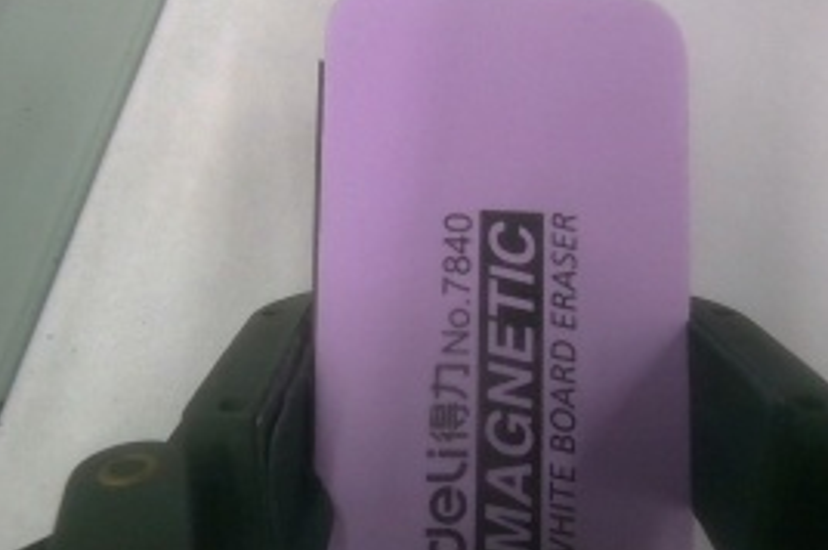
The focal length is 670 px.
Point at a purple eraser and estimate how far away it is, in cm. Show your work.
Location: (505, 285)
Edges: (316, 327), (684, 327)
Size in pixels = 684 - 316 = 368 px
Physical size ~ 4.6 cm
Depth = focal length * physical size / size in pixels = 670 * 4.6 / 368 = 8.4 cm
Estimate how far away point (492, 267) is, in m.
0.08
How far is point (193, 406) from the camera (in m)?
0.07
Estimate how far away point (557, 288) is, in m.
0.08
